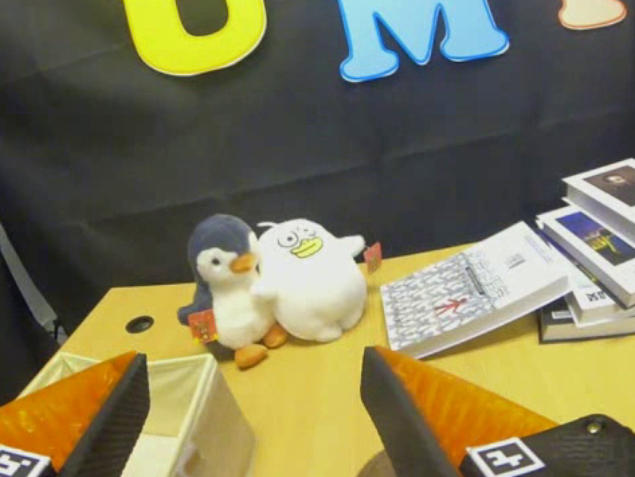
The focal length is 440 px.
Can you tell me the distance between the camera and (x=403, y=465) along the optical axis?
108mm

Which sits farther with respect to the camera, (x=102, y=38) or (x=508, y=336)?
(x=102, y=38)

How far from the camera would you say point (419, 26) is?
751mm

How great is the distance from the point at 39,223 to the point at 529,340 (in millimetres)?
1081

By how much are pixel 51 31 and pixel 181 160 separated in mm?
466

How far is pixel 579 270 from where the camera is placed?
20.78 inches

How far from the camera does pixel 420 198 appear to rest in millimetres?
907

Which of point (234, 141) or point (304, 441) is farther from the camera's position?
point (234, 141)

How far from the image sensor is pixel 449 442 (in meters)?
0.096

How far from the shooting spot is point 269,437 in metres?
0.490

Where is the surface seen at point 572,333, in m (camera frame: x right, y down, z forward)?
(0.330, 0.149, 0.489)

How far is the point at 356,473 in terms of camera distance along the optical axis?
0.415 meters

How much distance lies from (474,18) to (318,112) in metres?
0.395

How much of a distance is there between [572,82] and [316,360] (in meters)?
0.807

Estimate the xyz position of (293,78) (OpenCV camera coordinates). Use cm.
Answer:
(-4.1, -35.5, 80.6)

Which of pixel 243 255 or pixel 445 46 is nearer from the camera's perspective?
pixel 243 255

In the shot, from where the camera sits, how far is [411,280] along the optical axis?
0.663 metres
